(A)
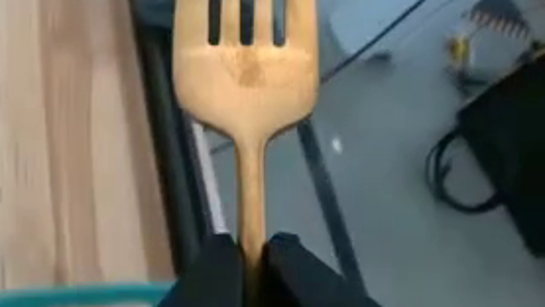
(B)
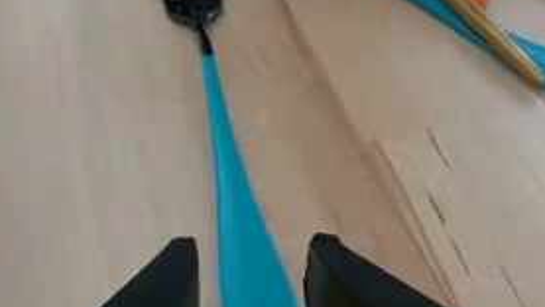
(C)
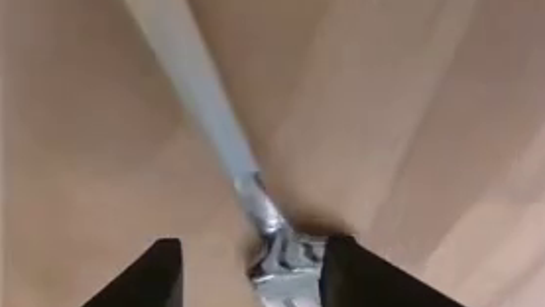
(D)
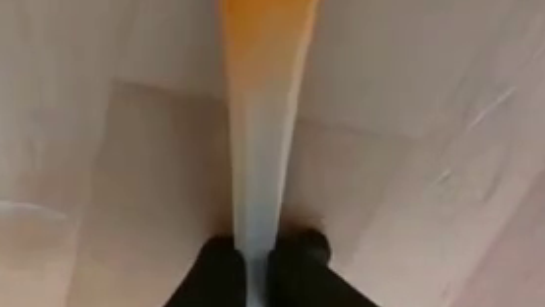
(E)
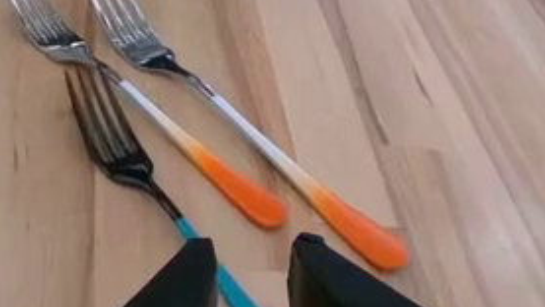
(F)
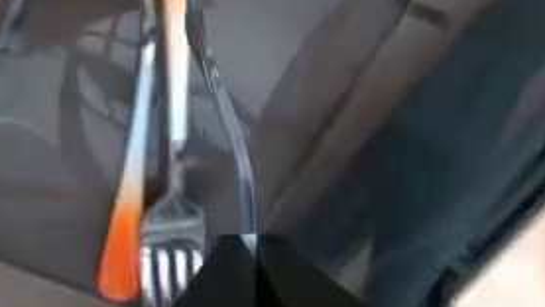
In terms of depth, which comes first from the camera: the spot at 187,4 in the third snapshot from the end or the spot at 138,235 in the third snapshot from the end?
The spot at 187,4 in the third snapshot from the end.
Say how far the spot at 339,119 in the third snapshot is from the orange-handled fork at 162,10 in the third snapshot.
40 mm.
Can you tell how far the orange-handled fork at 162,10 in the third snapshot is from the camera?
96 mm.
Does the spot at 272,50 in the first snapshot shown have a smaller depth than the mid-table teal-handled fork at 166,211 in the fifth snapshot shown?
Yep.
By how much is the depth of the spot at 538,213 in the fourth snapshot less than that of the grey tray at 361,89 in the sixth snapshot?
141 mm.
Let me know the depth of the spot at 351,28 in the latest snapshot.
242 mm.
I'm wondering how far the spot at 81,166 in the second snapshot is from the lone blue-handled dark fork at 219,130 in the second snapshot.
42 mm.
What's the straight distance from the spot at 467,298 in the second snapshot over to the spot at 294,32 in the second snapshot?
108 mm.
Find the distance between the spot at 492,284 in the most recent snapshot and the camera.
319 mm.
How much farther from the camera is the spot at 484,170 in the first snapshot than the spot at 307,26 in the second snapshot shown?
2006 mm.
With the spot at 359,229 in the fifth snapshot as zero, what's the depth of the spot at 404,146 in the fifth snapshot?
54 mm.
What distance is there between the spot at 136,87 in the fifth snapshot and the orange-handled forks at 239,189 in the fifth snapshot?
72 mm.
